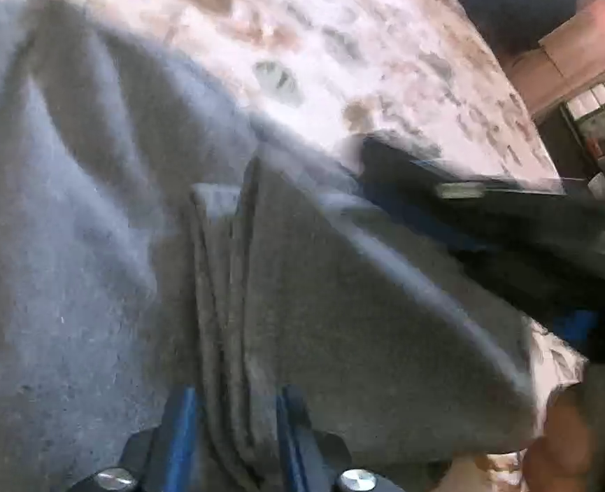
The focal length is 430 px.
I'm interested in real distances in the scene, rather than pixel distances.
What's the straight distance from the spot at pixel 175,165 over to the spot at pixel 427,102? 17.1 inches
Tell me the distance from the viewpoint to the spot at pixel 533,8. 73.5 inches
From where this photo was taken, how far away is the spot at pixel 401,372? 5.8 inches
Work out how far the spot at pixel 516,95 is from the spot at pixel 550,86. 47.5 inches
What's the range from the camera to the spot at pixel 427,102? 20.4 inches
distance from camera to the spot at pixel 550,86? 77.3 inches
Which one is more distant from the lens: the spot at pixel 516,95 or the spot at pixel 326,284? The spot at pixel 516,95
Please report the distance between the lens and the spot at pixel 175,165. 6.8 inches
